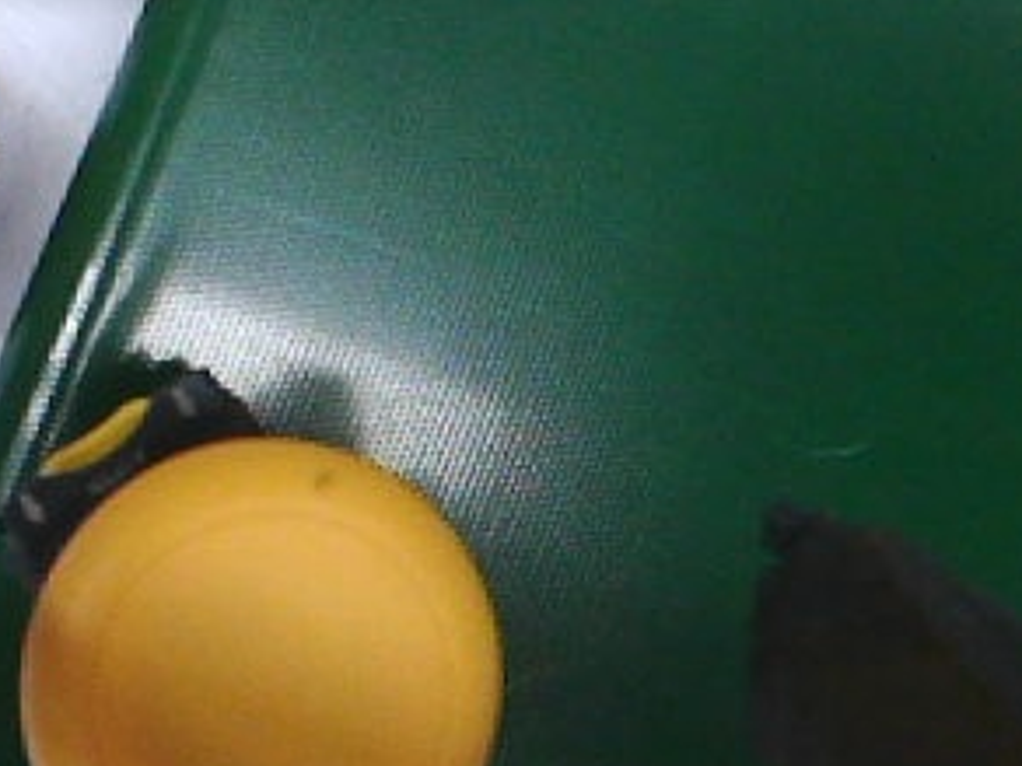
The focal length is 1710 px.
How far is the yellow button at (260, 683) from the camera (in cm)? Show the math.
True size ≈ 3.7 cm
Edges: (22, 683), (498, 683)
Size in pixels = 498 − 22 = 476 px
Distance = focal length × true size ÷ size in pixels = 1710 × 3.7 ÷ 476 = 13.3 cm
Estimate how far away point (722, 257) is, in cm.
22.0
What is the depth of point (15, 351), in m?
0.210
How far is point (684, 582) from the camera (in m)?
0.219
